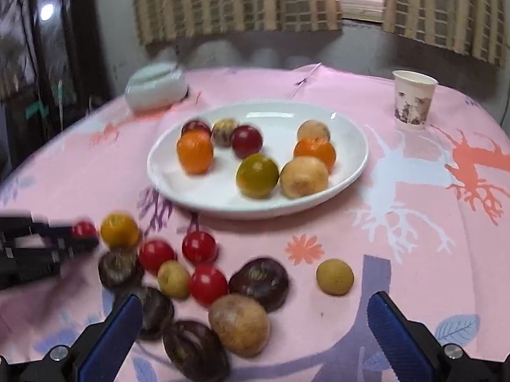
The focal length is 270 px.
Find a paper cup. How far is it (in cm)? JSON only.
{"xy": [413, 88], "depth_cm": 30.6}
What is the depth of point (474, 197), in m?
0.225
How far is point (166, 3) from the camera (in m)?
0.809
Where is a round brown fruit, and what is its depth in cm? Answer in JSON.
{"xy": [239, 320], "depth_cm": 14.4}
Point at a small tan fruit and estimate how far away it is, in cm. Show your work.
Pixel: (335, 275)
Edge pixels: (316, 277), (354, 277)
Span in the image = 354 - 316 = 38 px
True span ≈ 2.7 cm
Distance from the camera = focal length * true span / span in the image = 270 * 2.7 / 38 = 19.2 cm
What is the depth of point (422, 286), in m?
0.175
